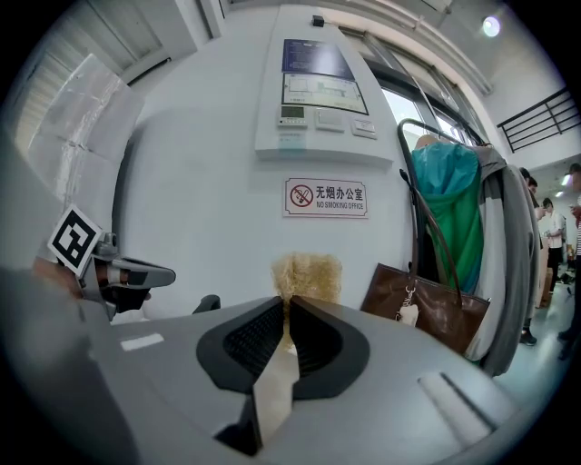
greater camera distance (the surface at [291, 130], the fluffy pale-headed brush at pixel [305, 275])	The surface at [291, 130].
range to the surface at [319, 110]	340 millimeters.
depth to the surface at [353, 123]	341 millimeters.
